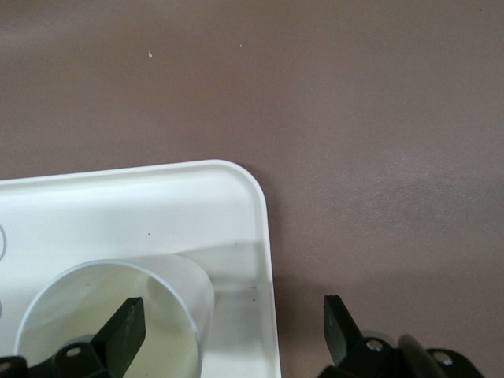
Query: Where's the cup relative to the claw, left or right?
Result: left
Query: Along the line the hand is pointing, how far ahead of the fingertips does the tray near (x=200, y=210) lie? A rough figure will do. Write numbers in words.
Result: four centimetres
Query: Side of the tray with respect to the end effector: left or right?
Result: left
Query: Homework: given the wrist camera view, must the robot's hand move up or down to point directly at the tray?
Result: up
